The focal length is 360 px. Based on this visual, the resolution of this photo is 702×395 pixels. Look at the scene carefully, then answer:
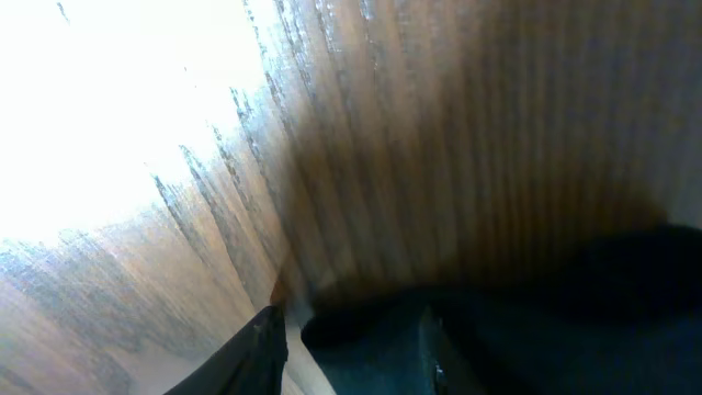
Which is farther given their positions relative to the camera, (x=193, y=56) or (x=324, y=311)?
(x=324, y=311)

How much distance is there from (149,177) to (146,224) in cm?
1.3

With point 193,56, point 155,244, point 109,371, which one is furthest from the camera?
point 109,371

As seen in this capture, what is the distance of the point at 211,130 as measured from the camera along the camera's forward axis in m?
0.07

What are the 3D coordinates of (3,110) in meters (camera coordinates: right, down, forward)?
(-0.063, -0.016, 0.064)

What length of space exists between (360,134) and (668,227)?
7.9cm

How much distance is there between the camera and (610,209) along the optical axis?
0.08 m

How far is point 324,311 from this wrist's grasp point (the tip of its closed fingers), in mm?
8

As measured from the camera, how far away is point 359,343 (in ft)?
0.30

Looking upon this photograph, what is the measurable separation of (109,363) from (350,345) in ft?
0.24

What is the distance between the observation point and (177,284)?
8.9 cm

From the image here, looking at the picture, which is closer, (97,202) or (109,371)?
(97,202)

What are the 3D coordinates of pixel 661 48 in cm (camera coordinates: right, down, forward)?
(5.5, -2.7, 6.3)

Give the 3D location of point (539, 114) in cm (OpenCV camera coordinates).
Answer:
(3.6, -1.6, 6.9)

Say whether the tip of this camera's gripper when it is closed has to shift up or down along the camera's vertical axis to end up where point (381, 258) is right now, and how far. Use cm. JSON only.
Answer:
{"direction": "up", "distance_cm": 1.9}

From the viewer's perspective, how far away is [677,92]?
0.222 feet

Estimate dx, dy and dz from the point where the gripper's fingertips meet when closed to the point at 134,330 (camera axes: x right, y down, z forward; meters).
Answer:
(-0.060, 0.003, 0.002)

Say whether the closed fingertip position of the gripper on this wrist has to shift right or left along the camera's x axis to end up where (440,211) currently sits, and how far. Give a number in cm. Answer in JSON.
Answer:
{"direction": "right", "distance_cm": 2.0}

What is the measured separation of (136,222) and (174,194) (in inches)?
0.49

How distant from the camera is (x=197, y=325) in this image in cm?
9.7

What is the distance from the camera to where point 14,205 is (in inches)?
2.93

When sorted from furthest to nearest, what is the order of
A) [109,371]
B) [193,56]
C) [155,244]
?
1. [109,371]
2. [155,244]
3. [193,56]

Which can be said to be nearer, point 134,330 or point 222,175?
point 222,175

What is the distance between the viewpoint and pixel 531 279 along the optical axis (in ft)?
0.30

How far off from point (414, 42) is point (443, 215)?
38 mm

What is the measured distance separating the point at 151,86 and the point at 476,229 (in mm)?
73

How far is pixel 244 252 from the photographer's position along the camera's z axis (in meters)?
0.08
